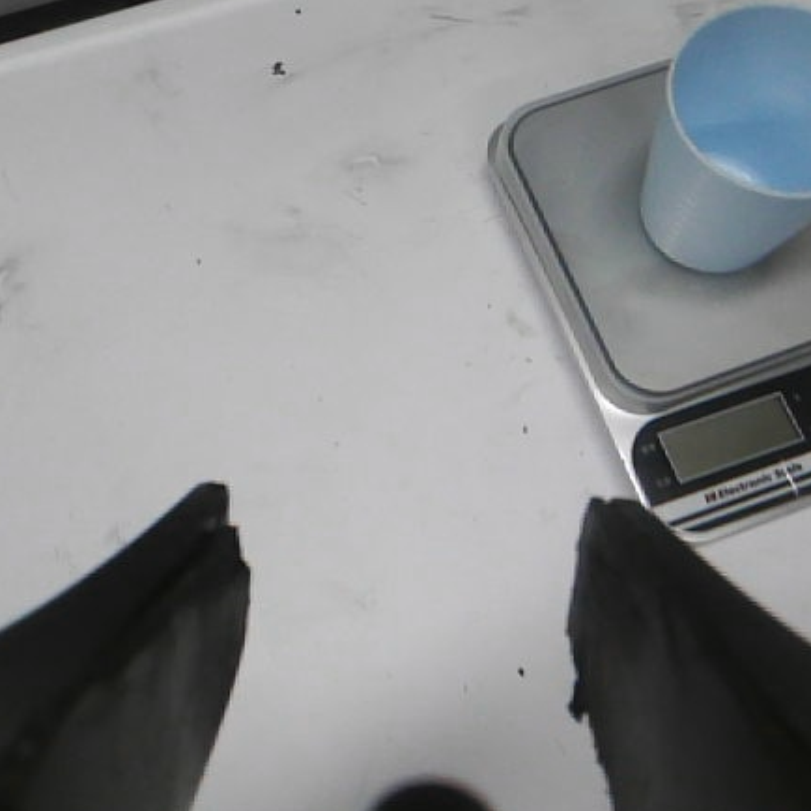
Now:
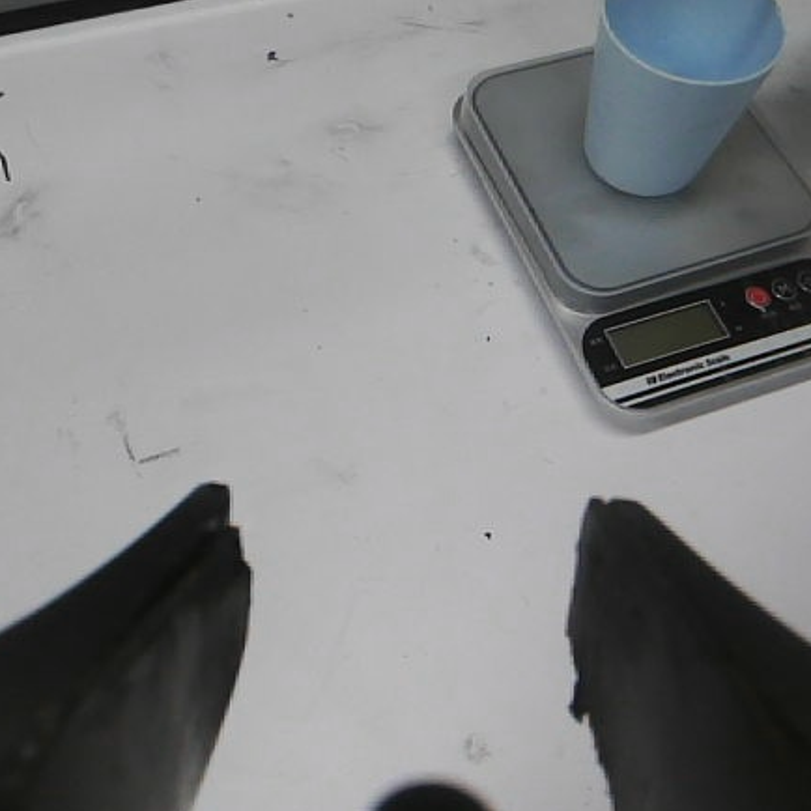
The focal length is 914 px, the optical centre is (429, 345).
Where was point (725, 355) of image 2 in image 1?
[798, 464]
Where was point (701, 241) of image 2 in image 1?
[775, 327]
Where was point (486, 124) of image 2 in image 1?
[525, 176]
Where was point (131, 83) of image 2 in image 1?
[119, 110]
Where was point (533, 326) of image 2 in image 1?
[576, 414]
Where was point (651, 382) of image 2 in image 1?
[709, 499]
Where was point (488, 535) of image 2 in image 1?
[523, 677]
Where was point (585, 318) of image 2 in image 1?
[636, 419]
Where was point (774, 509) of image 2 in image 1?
out of view
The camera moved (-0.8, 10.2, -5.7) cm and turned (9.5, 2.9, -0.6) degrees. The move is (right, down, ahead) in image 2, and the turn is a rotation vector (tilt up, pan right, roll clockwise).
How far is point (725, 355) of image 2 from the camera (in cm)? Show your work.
Same point in image 1: (798, 464)
Lens distortion: small
Corrected for the turn = (798, 464) rotated by (-9.5, -2.9, 0.6) degrees = (755, 623)
Parallax in y = 623 - 355 = 268 px
Pixels from centre = 623 - 345 = 278 px
Depth = (focal length * move down - pixels from centre * move ahead) / parallax = (914 * 10.2 - 278 * (-5.7)) / 268 = (9322.8 - (-1584.6)) / 268 = 10907.4 / 268 = 40.7 cm
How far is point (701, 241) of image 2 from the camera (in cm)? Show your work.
Same point in image 1: (775, 327)
Lens distortion: small
Corrected for the turn = (775, 327) rotated by (-9.5, -2.9, 0.6) degrees = (726, 482)
Parallax in y = 482 - 241 = 241 px
Pixels from centre = 482 - 345 = 137 px
Depth = (focal length * move down - pixels from centre * move ahead) / parallax = (914 * 10.2 - 137 * (-5.7)) / 241 = (9322.8 - (-780.9)) / 241 = 10103.7 / 241 = 41.9 cm
